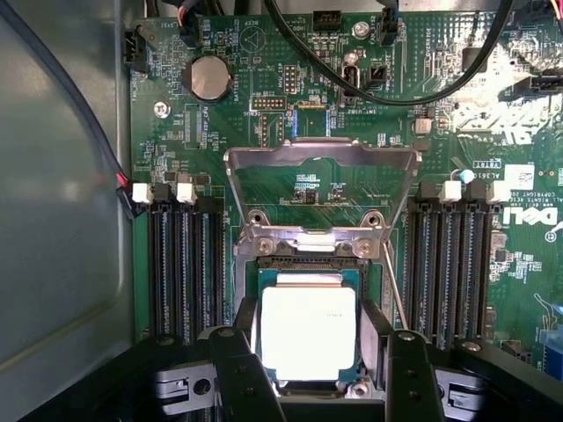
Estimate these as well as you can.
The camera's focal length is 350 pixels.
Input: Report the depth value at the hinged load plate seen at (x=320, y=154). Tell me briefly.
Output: Estimated at 10.6 centimetres.
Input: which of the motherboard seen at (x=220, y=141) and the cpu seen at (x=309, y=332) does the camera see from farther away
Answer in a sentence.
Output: The more distant is the motherboard.
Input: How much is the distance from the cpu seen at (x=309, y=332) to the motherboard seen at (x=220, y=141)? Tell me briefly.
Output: Straight line: 9.8 centimetres.
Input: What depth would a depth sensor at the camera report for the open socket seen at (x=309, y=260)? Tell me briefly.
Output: About 16.5 centimetres.
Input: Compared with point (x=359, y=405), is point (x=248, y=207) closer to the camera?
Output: no
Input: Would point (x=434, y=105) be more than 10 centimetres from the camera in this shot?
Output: yes
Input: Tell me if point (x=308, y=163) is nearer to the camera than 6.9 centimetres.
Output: no
